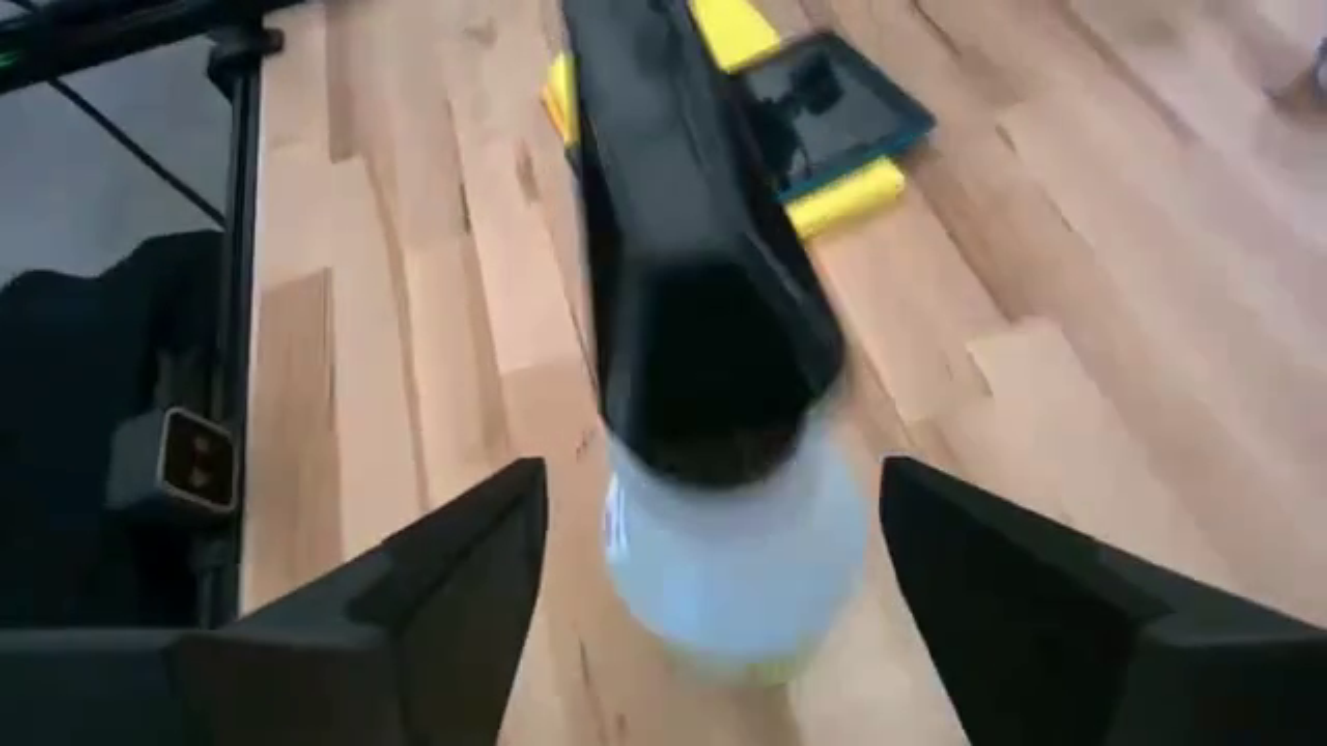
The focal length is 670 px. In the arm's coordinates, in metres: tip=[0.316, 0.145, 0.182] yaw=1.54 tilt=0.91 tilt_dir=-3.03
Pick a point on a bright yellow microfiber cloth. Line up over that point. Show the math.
Bright yellow microfiber cloth: pixel (739, 32)
Going straight down, the gripper lands at: (770, 660)
Gap right in the image ~ 0.011 m, after correcting for the viewing angle (in raw pixels, the point is left of the landing spot)
Gap up in the image ~ 0.374 m
Image right, in the arm's axes = (cos(yaw), sin(yaw)) = (cos(1.54), sin(1.54)) = (0.031, 1.000)
Image up, in the arm's axes = (-sin(yaw), cos(yaw)) = (-1.000, 0.031)
Move = gap right * image right + gap up * image up = 0.011 * (0.031, 1.000) + 0.374 * (-1.000, 0.031) = (-0.374, 0.023) m
Target = tip + move = (0.316, 0.145) + (-0.374, 0.023) = (-0.058, 0.168) m
Length of the move = sqrt((-0.374)**2 + 0.023**2) = 0.375 m
Lined up to begin with (within 0.02 m)? 0.375 >= 0.02, so no
